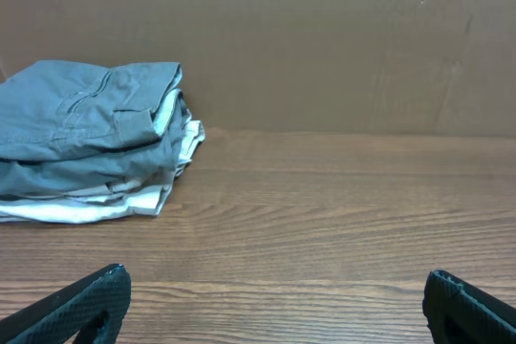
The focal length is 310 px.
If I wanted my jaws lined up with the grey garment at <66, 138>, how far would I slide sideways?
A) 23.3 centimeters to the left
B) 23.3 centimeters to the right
A

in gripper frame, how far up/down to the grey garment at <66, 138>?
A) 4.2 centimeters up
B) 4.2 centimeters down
B

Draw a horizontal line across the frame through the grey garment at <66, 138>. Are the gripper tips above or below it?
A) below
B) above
A

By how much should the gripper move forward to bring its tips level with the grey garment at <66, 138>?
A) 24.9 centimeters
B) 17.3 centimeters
A

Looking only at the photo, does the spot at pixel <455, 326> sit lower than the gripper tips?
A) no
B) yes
B

